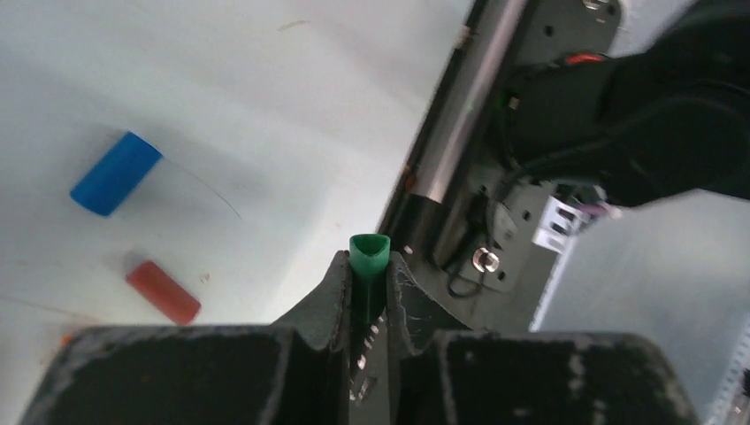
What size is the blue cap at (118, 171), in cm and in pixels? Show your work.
Physical size ≈ 3.1 cm
Edges: (86, 207), (146, 142)
Size in the image = √((146 − 86)² + (207 − 142)²) = 88 px
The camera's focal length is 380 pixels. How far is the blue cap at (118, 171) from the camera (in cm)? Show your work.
Depth = focal length × physical size ÷ size in the image = 380 × 3.1 ÷ 88 = 13.4 cm
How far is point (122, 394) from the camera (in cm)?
3.1
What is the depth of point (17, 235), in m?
0.137
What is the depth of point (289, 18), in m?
0.166
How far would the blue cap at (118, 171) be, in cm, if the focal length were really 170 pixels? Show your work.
Depth = focal length × physical size ÷ size in the image = 170 × 3.1 ÷ 88 = 6.0 cm
